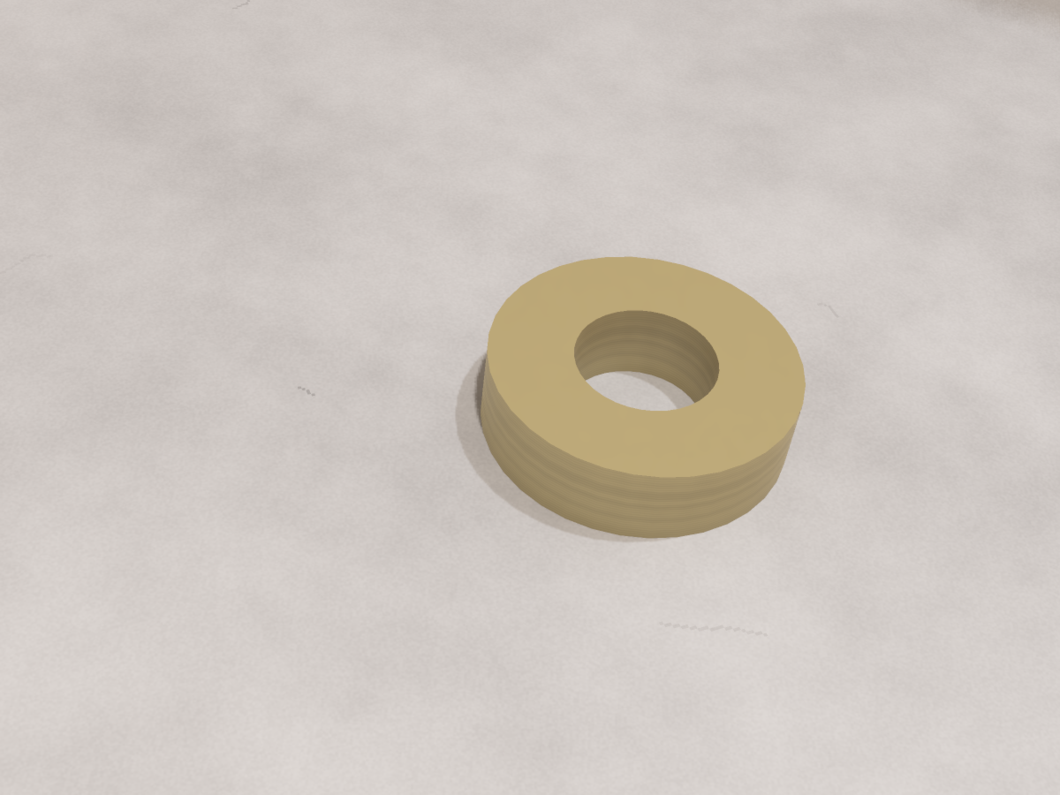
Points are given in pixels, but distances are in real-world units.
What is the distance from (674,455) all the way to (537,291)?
0.056m

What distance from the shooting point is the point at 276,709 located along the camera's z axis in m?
0.283

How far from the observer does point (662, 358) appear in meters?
0.353

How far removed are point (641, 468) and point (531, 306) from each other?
5.2cm

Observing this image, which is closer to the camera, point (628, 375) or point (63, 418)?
point (63, 418)

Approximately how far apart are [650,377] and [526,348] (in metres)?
0.039

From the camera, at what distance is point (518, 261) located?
1.256 feet

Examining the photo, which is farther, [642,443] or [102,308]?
[102,308]

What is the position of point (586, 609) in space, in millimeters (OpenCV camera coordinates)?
(11, 43, 307)

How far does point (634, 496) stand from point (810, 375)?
0.237 feet

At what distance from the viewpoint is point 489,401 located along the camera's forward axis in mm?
329

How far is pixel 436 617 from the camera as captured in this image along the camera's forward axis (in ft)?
0.989

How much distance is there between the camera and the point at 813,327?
1.233 ft

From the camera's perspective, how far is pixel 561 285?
34.8cm

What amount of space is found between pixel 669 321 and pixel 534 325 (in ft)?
0.103

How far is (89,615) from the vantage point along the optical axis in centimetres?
29.4

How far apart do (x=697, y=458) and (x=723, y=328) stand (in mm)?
42

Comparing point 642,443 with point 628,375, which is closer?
point 642,443

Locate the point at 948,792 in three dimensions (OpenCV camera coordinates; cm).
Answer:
(7.8, 7.4, 28.4)

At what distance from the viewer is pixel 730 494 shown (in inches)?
12.56

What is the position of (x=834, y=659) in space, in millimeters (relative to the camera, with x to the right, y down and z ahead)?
(61, 52, 304)
